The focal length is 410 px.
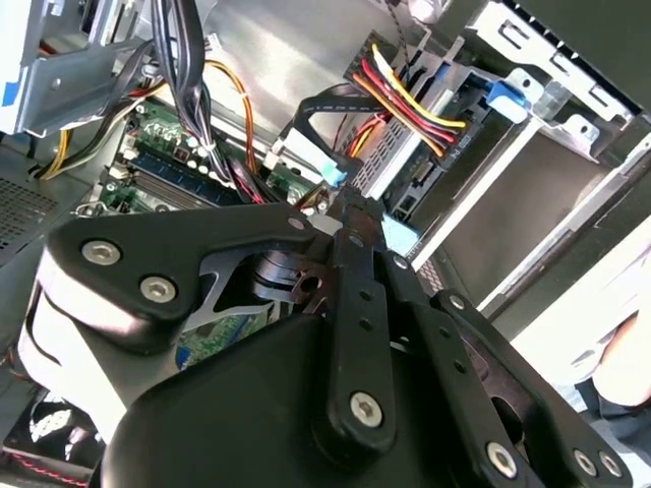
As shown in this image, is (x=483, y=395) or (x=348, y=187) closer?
(x=483, y=395)

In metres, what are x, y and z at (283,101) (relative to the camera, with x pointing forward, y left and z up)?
(0.315, 0.032, 0.110)

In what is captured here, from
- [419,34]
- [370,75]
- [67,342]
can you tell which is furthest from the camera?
[419,34]

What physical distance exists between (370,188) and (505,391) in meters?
0.126

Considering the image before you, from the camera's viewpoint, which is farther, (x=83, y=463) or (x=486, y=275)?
(x=83, y=463)

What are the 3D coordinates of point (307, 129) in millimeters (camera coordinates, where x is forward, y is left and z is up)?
(166, 7, 46)

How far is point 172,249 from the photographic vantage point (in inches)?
3.21

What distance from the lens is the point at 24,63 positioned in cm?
14.6

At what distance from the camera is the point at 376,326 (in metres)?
0.084

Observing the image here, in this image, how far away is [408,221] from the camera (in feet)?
0.655

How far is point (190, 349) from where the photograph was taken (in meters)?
0.421

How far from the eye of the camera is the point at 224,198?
32.5 centimetres

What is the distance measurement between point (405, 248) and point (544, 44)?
0.334ft

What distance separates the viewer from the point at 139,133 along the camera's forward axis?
308mm

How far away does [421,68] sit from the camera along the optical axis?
0.749 feet

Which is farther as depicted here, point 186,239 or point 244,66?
point 244,66

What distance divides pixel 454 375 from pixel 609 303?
0.454 metres

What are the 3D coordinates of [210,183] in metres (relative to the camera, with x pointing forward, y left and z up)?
(0.321, 0.090, 0.047)

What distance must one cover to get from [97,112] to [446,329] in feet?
0.733

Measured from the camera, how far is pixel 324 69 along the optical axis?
0.304 m

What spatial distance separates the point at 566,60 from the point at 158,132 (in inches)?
10.57

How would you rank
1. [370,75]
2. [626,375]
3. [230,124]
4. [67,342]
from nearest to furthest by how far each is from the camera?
[67,342], [370,75], [230,124], [626,375]

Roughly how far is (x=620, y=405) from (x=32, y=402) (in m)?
0.695
